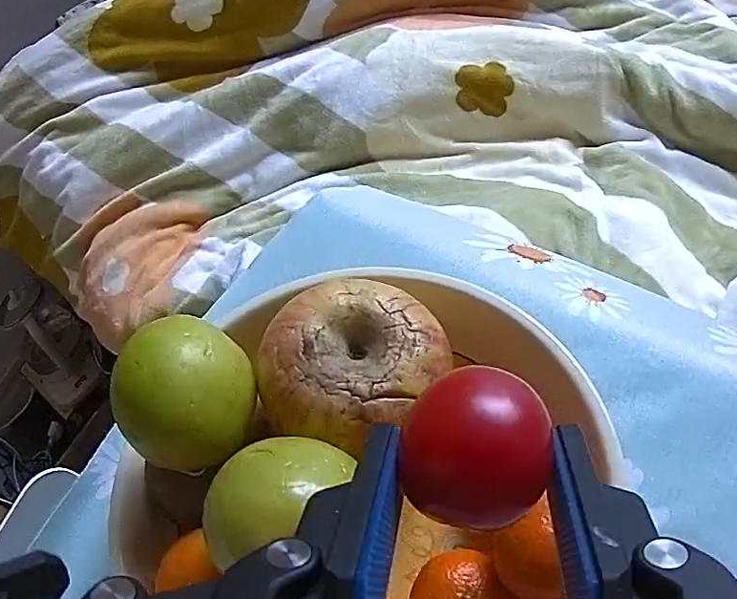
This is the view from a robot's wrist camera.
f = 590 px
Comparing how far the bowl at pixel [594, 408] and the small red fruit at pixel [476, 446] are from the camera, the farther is the bowl.
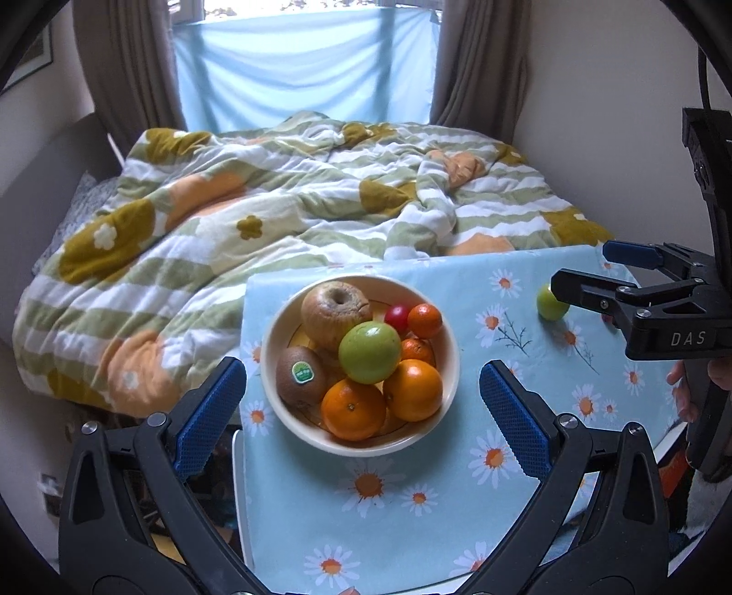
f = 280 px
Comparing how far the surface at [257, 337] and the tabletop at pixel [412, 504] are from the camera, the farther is the surface at [257, 337].
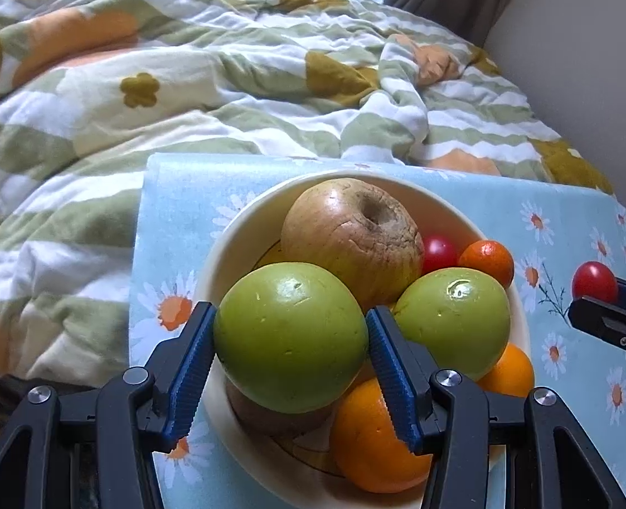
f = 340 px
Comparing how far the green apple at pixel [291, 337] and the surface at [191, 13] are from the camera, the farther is the surface at [191, 13].
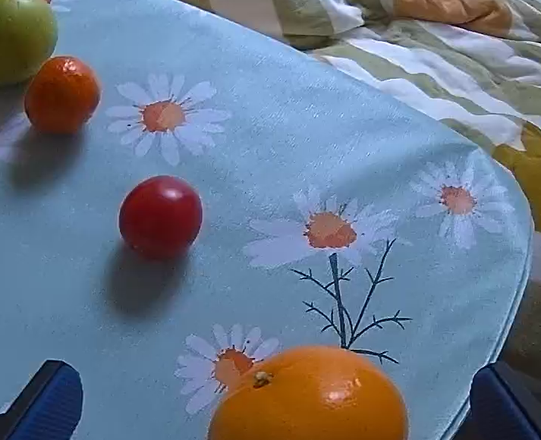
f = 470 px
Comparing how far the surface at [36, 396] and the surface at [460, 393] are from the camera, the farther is the surface at [460, 393].
